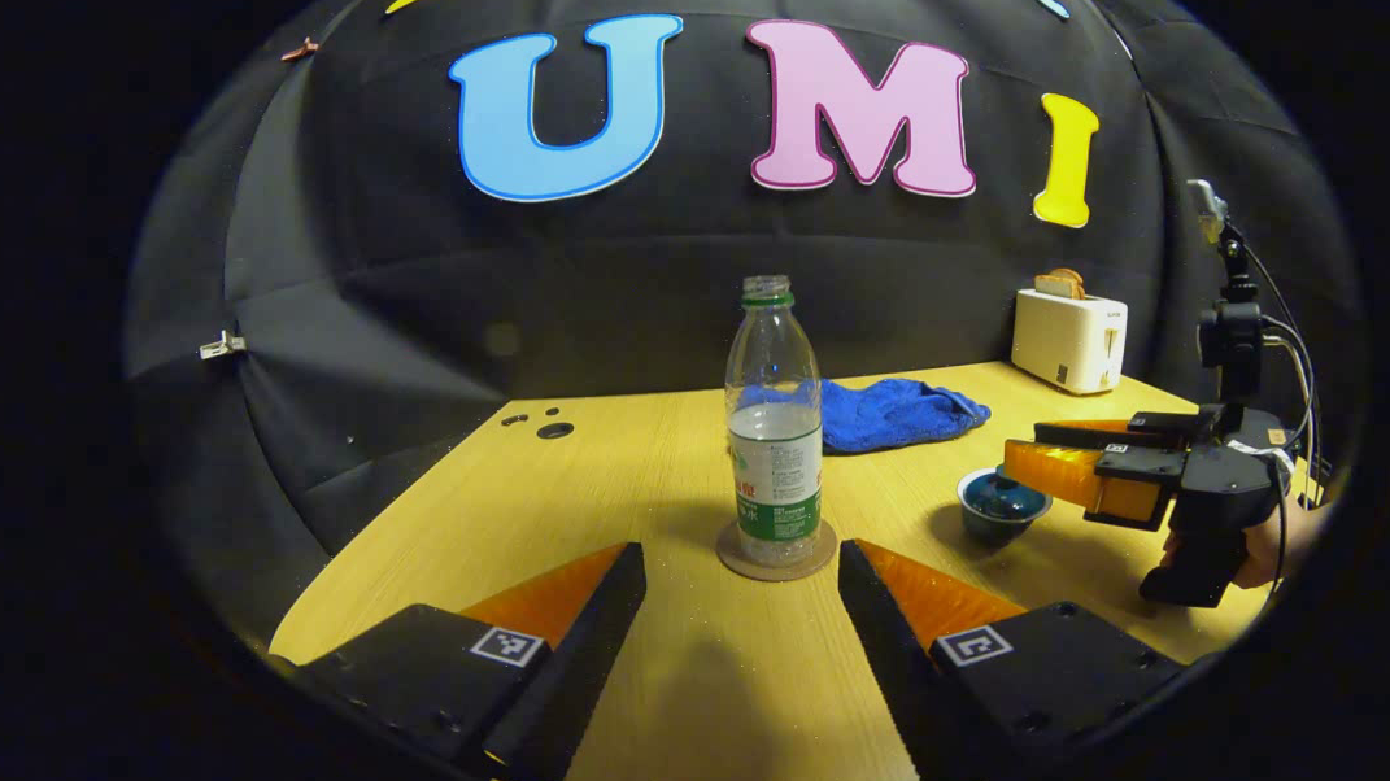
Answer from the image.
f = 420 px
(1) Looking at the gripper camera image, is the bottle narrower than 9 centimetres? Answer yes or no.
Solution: Yes.
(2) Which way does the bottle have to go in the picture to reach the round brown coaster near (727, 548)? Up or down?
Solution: Down.
